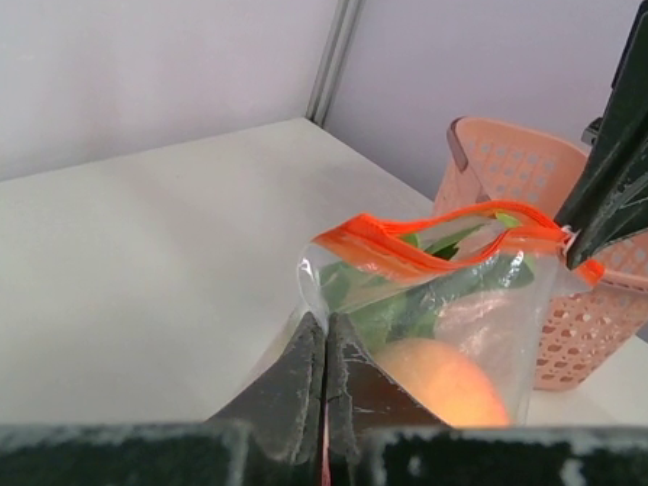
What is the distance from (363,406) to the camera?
0.085 m

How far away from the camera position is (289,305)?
57.6cm

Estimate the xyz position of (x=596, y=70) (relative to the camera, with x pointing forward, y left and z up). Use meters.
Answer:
(0.712, -0.346, 0.219)

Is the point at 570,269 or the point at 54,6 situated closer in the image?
the point at 570,269

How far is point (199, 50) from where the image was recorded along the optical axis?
2.404 feet

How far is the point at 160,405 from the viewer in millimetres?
442

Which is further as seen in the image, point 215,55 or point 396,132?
point 396,132

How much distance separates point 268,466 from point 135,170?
27.48 inches

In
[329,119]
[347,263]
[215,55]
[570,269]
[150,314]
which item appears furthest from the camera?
[329,119]

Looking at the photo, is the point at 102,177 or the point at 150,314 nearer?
the point at 150,314

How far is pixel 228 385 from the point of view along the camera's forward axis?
475 millimetres

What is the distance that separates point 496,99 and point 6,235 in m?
0.641

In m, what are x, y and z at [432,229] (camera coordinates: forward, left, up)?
(0.204, -0.039, 0.005)

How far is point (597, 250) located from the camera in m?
0.289

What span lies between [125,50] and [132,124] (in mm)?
98

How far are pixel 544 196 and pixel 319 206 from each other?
287mm

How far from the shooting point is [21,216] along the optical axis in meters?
0.571

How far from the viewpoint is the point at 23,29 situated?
552 millimetres

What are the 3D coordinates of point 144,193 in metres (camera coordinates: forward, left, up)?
(0.662, 0.209, 0.057)

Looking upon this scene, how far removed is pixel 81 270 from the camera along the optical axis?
535mm

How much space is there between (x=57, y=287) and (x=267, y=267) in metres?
0.209

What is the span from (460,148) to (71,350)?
415 mm

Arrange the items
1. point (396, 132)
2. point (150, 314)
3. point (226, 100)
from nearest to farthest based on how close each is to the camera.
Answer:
1. point (150, 314)
2. point (226, 100)
3. point (396, 132)
